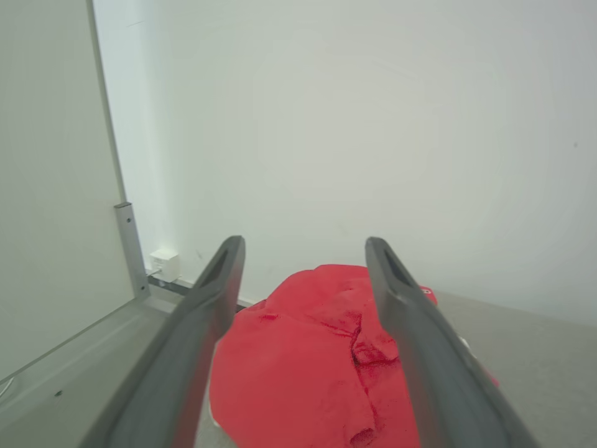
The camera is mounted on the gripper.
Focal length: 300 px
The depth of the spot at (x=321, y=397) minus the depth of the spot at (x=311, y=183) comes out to -46.2 centimeters.
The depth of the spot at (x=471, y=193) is 58.9 centimeters.
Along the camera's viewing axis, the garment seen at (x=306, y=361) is 28.1 centimeters out.
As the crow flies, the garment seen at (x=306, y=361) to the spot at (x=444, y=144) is 49.9 centimeters.
